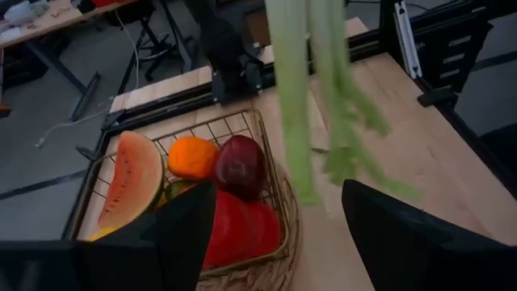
How much farther forward along the approach axis is the watermelon slice at pixel x=132, y=182 than the fingertips?
A: 127 mm
B: 74 mm
C: 377 mm
D: 219 mm
-> D
Gripper needs to go left or right to reach the watermelon slice at pixel x=132, y=182?
A: left
B: right
-> A
